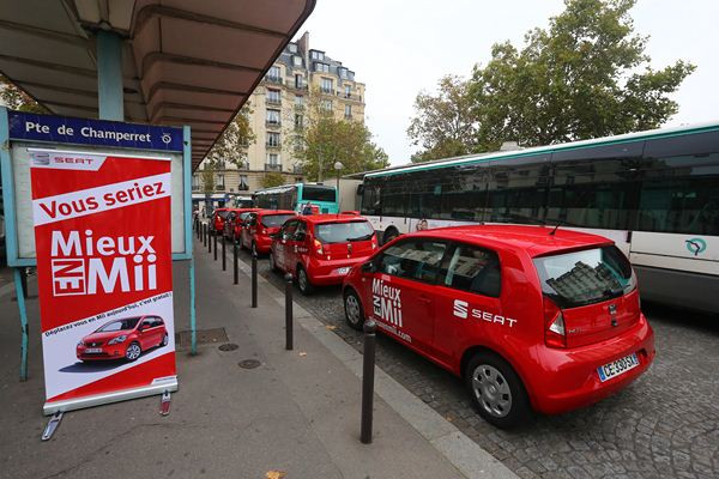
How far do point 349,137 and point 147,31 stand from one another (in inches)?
1281

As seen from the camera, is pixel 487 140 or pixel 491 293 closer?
pixel 491 293

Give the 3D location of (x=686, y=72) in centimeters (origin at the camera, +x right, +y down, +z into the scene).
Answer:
(1490, -763, 1642)

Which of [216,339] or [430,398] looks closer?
[430,398]

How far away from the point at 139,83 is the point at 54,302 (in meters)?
6.18

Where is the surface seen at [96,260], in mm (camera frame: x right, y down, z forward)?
(-2281, 182, 3121)

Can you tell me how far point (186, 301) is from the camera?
6.56 meters

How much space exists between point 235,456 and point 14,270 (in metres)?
2.67

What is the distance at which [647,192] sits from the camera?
5.91 meters

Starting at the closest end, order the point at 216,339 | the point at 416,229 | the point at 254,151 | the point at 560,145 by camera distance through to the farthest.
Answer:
the point at 216,339, the point at 560,145, the point at 416,229, the point at 254,151

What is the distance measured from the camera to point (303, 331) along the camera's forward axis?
5.21 meters

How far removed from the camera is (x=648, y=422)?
3059mm

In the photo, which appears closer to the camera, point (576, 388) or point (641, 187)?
point (576, 388)

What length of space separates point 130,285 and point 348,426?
2.31 m

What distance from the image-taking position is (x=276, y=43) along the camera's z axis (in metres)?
5.23

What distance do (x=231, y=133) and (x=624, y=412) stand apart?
20.9 metres

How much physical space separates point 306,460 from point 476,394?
1.54 m

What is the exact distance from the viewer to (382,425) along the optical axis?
9.85 ft

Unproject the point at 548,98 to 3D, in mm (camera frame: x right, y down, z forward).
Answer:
(9497, -7085, 18109)

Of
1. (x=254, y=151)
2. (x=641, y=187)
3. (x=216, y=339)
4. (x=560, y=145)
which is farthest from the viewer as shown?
(x=254, y=151)

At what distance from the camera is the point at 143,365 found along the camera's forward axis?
339cm

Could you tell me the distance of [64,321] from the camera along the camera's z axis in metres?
3.07

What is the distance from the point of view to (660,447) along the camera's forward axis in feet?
9.04
